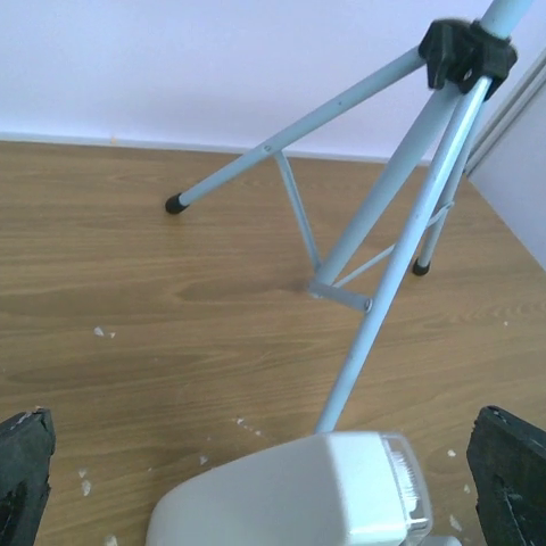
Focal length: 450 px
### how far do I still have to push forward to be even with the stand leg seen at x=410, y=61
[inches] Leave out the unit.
9.8

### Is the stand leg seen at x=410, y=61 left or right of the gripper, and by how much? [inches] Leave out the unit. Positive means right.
3.9

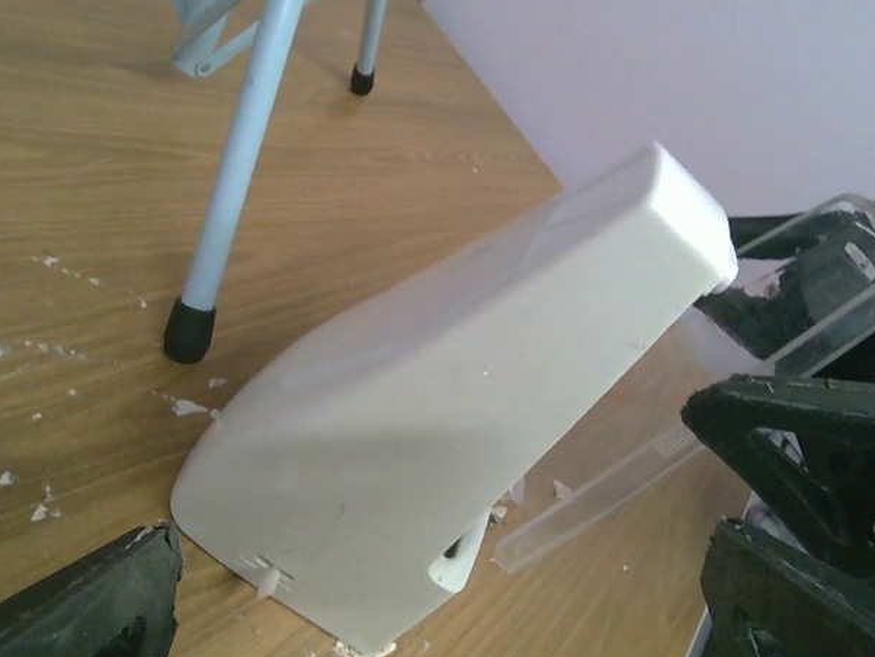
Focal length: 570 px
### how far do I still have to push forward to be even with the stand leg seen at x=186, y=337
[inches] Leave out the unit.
5.8

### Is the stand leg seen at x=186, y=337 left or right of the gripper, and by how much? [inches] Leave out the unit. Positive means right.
-4.2

